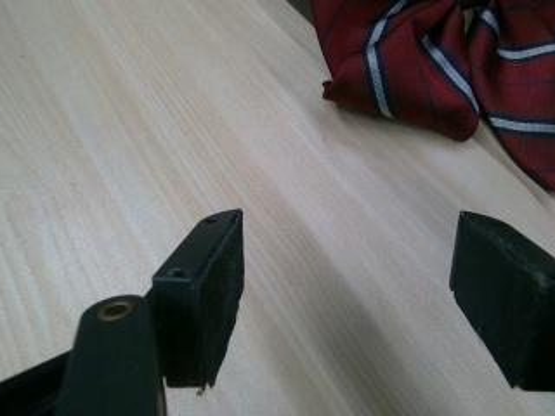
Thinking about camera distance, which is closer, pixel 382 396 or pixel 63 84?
pixel 382 396

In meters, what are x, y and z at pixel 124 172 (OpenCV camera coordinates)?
(-0.066, -0.015, 0.170)

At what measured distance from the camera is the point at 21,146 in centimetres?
17.9

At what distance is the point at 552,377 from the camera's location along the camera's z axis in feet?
0.218

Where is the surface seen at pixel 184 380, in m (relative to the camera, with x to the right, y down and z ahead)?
(-0.017, 0.032, 0.072)

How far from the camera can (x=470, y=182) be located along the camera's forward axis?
0.500 feet

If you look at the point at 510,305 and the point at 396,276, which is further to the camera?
the point at 396,276

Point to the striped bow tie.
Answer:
(484,78)

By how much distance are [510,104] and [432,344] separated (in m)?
0.102

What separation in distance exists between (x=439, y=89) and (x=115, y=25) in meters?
0.165

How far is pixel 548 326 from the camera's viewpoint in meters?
0.063

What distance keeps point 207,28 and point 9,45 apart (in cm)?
10.0

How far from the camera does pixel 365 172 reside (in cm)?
15.9

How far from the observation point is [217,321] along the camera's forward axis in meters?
0.079

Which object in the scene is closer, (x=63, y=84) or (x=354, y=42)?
(x=354, y=42)

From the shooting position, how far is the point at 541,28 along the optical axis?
15.3cm

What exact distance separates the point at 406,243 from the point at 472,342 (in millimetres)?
43

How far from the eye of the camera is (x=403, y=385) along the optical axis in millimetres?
129
